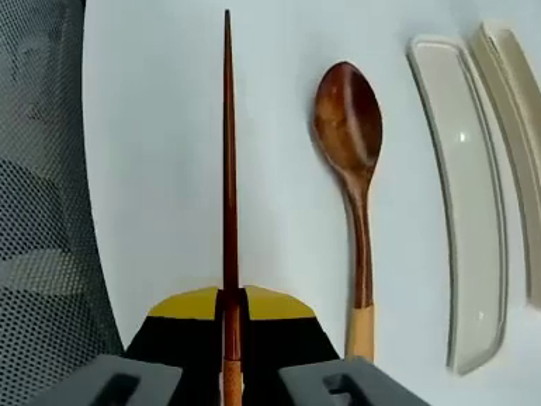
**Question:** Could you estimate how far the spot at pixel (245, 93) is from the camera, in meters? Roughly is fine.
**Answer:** From the lens, the spot at pixel (245, 93) is about 0.16 m away.

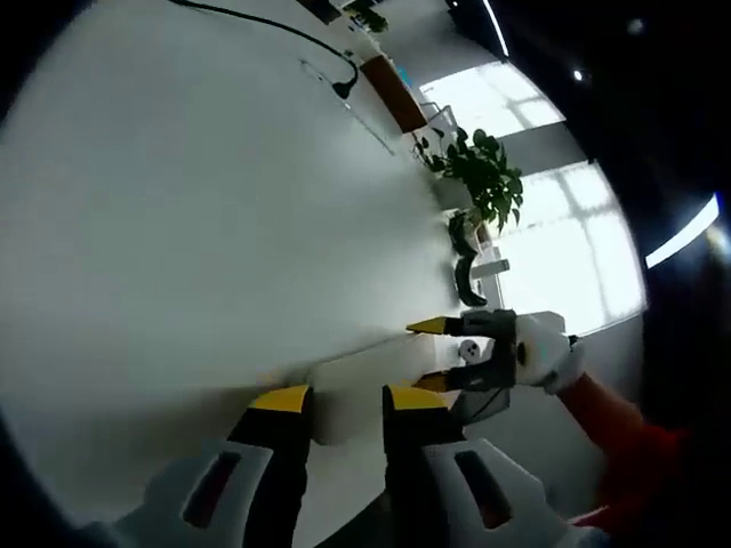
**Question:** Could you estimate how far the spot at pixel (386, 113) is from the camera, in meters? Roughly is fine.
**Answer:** From the lens, the spot at pixel (386, 113) is about 0.63 m away.

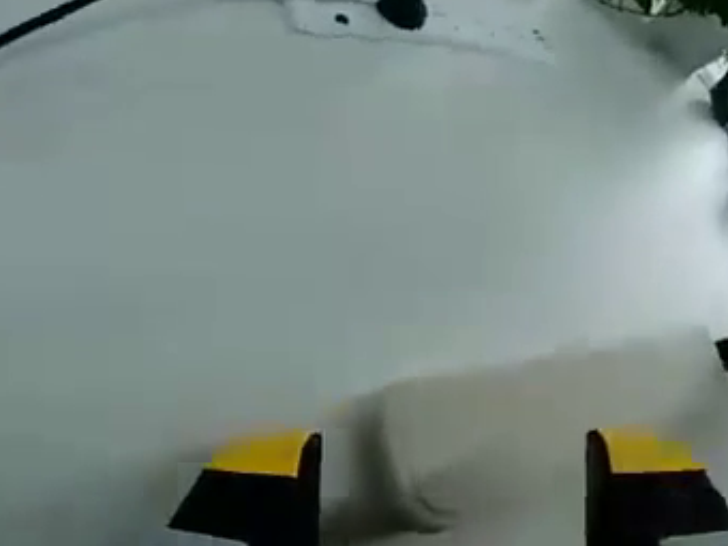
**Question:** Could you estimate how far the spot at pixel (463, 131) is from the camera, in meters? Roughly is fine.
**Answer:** From the lens, the spot at pixel (463, 131) is about 0.26 m away.

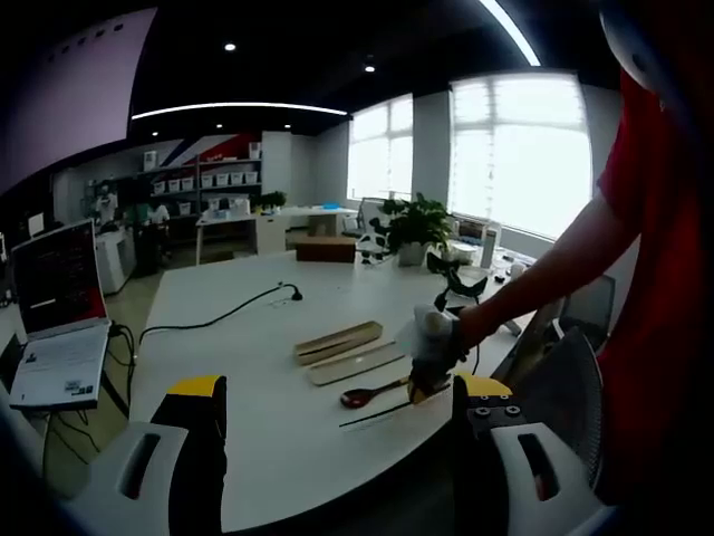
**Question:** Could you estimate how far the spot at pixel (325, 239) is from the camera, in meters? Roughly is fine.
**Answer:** From the lens, the spot at pixel (325, 239) is about 1.23 m away.

